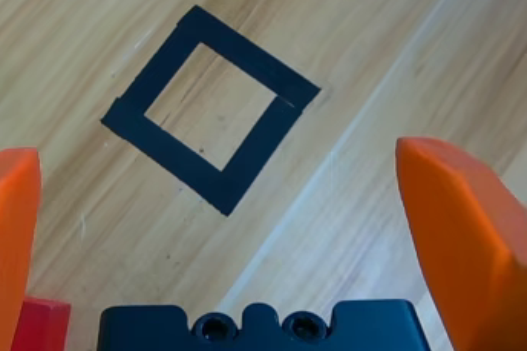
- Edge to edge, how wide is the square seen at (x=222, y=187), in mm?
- Looks like 100 mm.
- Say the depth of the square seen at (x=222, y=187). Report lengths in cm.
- It's 37.7 cm away.
